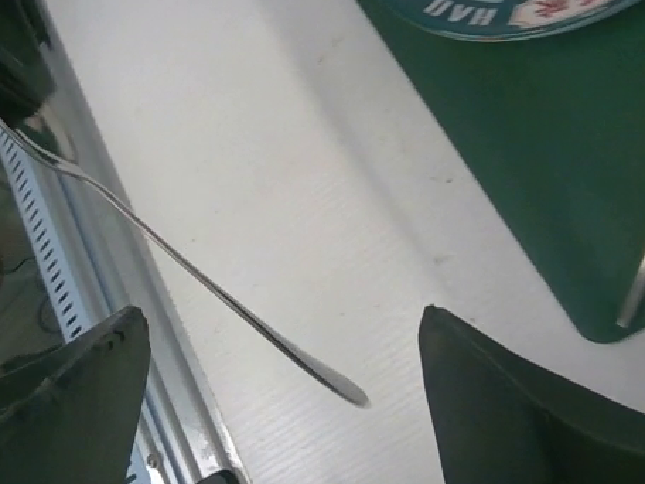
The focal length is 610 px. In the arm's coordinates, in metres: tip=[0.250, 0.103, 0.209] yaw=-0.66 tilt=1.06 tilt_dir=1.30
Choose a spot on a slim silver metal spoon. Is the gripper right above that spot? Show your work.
Slim silver metal spoon: at (320, 371)
Where the gripper would land: (505, 302)
Offset right in the picture ≈ -0.112 m
Offset up in the picture ≈ -0.044 m
Picture right, in the arm's axes = (cos(yaw), sin(yaw)) = (cos(-0.66), sin(-0.66)) = (0.790, -0.613)
Picture up, in the arm's axes = (-sin(yaw), cos(yaw)) = (0.613, 0.790)
Move = offset right · picture right + offset up · picture up = -0.112 · (0.790, -0.613) + (-0.044) · (0.613, 0.790) = (-0.115, 0.034) m
Goal = tip + move = (0.250, 0.103) + (-0.115, 0.034) = (0.135, 0.137) m
Length of the move = √((-0.115)² + 0.034²) = 0.120 m
Lined up (within 0.02 m)? 0.120 ≥ 0.02, so no
